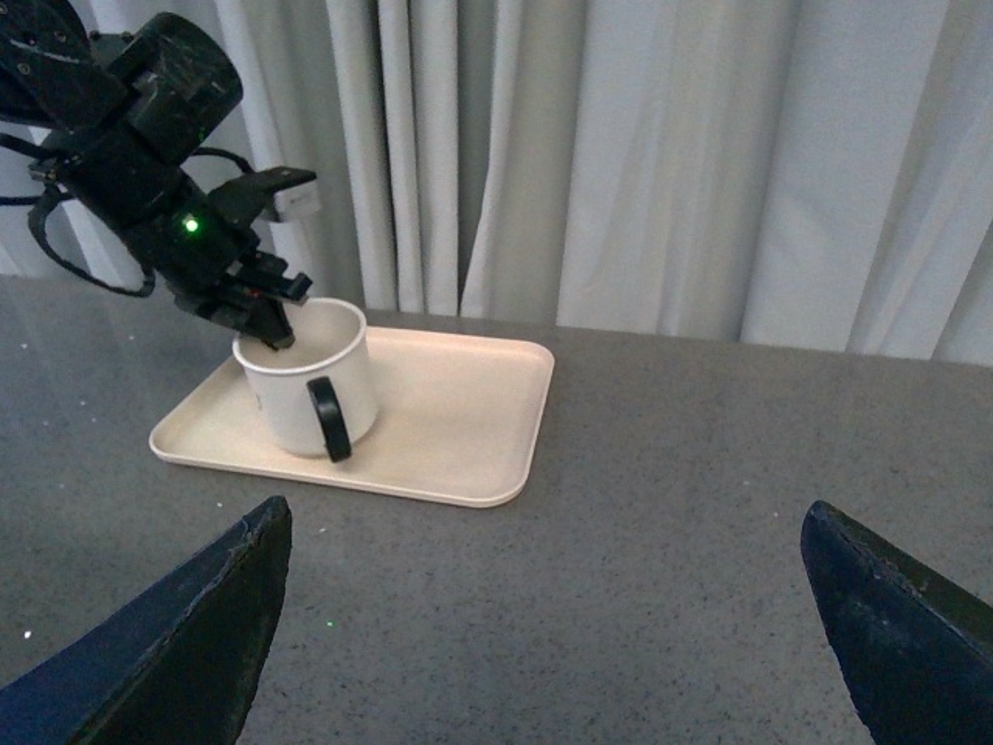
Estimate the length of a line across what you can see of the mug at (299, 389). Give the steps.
Actual size ~ 8.8 cm
Edge pixels: (261, 408), (367, 357)
Apparent size = sqrt((367 - 261)**2 + (408 - 357)**2) = 118 px
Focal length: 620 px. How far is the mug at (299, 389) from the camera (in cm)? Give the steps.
Depth = focal length * actual size / apparent size = 620 * 8.8 / 118 = 46.2 cm
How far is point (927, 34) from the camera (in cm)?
44.3
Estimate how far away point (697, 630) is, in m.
0.357
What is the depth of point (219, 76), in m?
0.345
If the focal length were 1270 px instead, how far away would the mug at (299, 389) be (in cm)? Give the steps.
Depth = focal length * actual size / apparent size = 1270 * 8.8 / 118 = 94.7 cm
